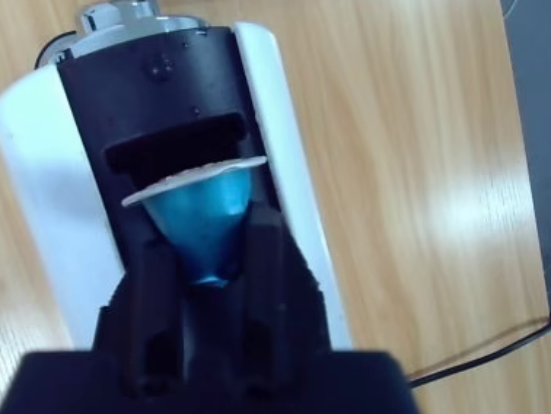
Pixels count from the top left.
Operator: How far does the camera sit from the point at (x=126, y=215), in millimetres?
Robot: 112 mm.
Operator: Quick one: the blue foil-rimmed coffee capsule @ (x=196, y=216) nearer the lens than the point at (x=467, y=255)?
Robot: Yes.
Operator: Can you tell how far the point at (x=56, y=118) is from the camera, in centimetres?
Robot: 11.0 cm.
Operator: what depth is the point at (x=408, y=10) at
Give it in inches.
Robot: 15.8 in.
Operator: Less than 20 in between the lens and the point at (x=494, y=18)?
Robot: Yes.
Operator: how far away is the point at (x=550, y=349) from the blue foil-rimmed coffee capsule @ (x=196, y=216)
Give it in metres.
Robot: 0.502 m.
